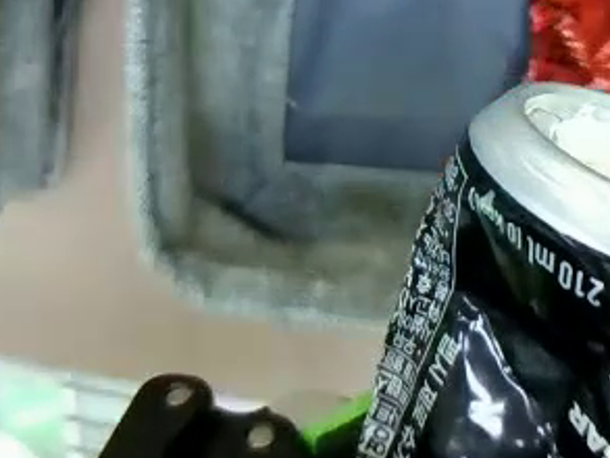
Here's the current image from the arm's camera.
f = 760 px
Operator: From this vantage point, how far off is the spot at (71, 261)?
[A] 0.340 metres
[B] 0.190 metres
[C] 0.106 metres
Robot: [A] 0.340 metres
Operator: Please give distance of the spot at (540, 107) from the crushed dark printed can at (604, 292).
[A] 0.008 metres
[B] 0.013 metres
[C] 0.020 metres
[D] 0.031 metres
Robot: [D] 0.031 metres
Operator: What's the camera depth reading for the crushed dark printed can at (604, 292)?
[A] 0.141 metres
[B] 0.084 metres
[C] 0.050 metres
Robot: [B] 0.084 metres
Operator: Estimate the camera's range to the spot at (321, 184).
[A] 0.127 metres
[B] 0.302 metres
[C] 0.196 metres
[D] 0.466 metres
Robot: [B] 0.302 metres
